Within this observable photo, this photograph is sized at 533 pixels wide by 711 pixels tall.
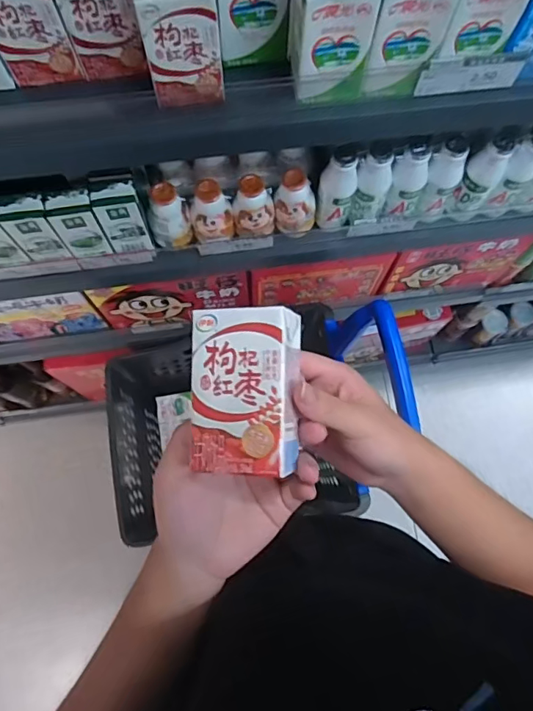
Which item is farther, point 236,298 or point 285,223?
point 236,298

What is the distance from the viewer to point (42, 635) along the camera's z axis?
4.618 feet

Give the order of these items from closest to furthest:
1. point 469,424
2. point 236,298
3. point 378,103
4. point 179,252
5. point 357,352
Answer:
point 378,103, point 179,252, point 236,298, point 357,352, point 469,424

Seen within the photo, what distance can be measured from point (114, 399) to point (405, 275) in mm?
617

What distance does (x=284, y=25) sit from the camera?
0.484 m

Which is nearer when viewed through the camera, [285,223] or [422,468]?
[422,468]

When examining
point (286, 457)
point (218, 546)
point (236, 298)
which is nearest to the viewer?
point (286, 457)

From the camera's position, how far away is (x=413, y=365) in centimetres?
140.1

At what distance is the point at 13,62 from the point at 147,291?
433 mm

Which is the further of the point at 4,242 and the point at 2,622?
the point at 2,622

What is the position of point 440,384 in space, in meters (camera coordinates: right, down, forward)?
(0.495, 0.083, 1.424)

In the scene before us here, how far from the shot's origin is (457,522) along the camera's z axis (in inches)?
14.31

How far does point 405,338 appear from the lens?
1217mm

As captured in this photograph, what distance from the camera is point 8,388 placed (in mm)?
1168

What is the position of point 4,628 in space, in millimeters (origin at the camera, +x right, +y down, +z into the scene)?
(-701, 730, 1341)

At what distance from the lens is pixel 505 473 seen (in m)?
1.453

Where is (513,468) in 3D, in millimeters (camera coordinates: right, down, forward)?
(723, 330, 1453)

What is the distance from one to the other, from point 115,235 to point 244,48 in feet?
0.972

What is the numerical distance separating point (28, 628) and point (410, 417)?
1313mm

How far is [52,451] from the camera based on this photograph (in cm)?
154.8

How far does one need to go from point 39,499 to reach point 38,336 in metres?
0.728

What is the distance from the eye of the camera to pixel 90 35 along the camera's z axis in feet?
1.532

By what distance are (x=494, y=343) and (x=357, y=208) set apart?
0.852 meters
